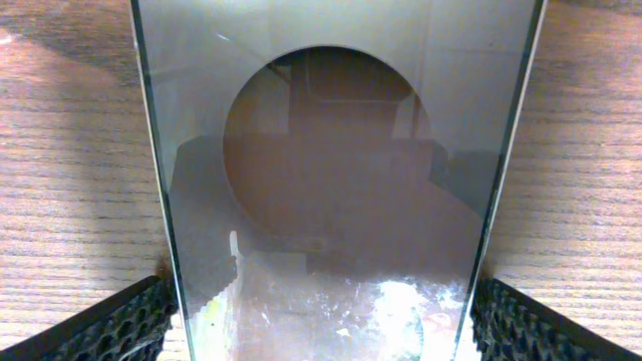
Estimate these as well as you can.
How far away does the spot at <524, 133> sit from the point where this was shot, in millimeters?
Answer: 78
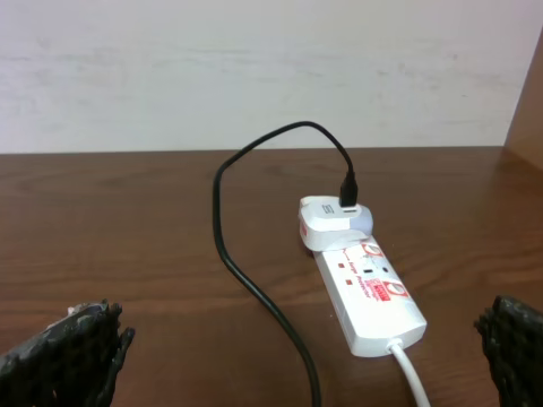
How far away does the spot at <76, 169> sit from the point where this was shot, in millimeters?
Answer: 538
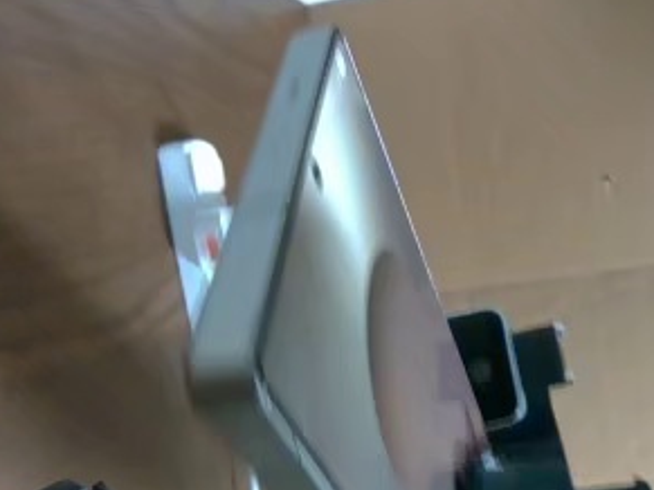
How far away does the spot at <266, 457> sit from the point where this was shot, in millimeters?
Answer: 82
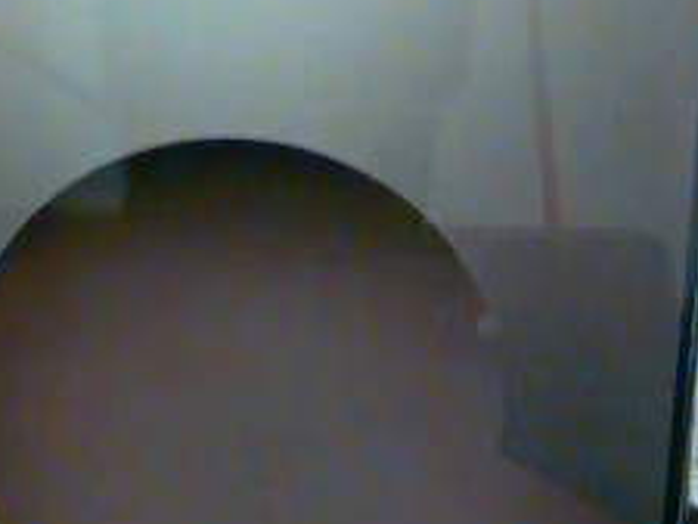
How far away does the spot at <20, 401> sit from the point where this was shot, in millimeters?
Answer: 86
